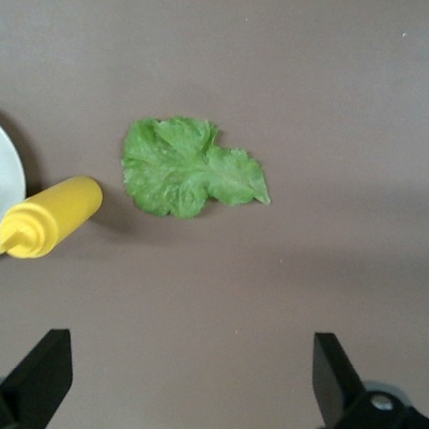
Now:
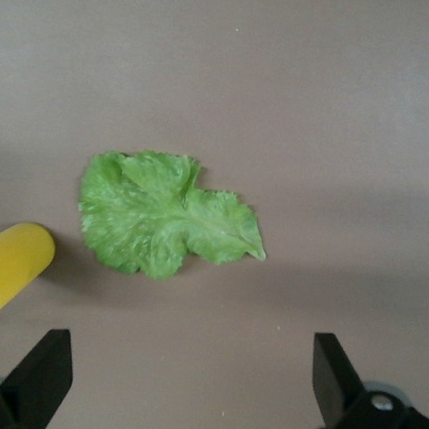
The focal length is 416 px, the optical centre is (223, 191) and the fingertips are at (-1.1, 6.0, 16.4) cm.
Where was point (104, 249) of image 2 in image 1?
[141, 196]
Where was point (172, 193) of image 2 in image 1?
[196, 150]
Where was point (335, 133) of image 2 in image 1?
[325, 102]
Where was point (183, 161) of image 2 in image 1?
[204, 124]
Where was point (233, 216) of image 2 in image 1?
[244, 169]
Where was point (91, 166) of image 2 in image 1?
[132, 129]
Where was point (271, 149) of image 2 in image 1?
[274, 115]
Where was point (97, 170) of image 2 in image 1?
[137, 132]
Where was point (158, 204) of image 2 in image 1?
[185, 159]
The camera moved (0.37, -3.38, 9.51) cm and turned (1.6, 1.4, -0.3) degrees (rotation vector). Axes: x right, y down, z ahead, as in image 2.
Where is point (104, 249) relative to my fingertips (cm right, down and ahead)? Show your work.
Same point in image 1: (141, 196)
Lens distortion: small
Corrected for the turn = (141, 196) rotated by (-1.6, -1.4, 0.3) degrees = (130, 207)
Shift in y = 207 - 249 = -42 px
Pixels from centre = 207 - 191 = 16 px
Depth = (focal length * move down - pixels from centre * move ahead) / shift = (416 * (-3.38) - 16 * 9.51) / (-42) = (-1406.08 - 152.16) / (-42) = -1558.24 / (-42) = 37.1 cm
Right of the camera ~ -10.7 cm
Down from the camera ~ 5.3 cm
Offset = (right, down, depth) - fingertips = (-10.7, 5.3, 37.1) - (-1.1, 6.0, 16.4) = (-9.6, -0.7, 20.7) cm
If I closed now, would that point be between the fingertips? no
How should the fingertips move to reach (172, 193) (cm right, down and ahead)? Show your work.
Same point in image 1: (196, 150)
Lens distortion: small
Corrected for the turn = (196, 150) rotated by (-1.6, -1.4, 0.3) degrees = (186, 161)
Shift in y = 161 - 193 = -32 px
Pixels from centre = 161 - 191 = -30 px
Depth = (focal length * move down - pixels from centre * move ahead) / shift = (416 * (-3.38) - (-30) * 9.51) / (-32) = (-1406.08 - (-285.3)) / (-32) = -1120.78 / (-32) = 35.0 cm
Right of the camera = (x - centre x) * depth / focal length = (172 - 223) * 35.0 / 416 = -4.3 cm
Down from the camera = (y - centre y) * depth / focal length = (193 - 191) * 35.0 / 416 = 0.2 cm
Offset = (right, down, depth) - fingertips = (-4.3, 0.2, 35.0) - (-1.1, 6.0, 16.4) = (-3.2, -5.8, 18.6) cm
If I closed now, would that point be between the fingertips? no
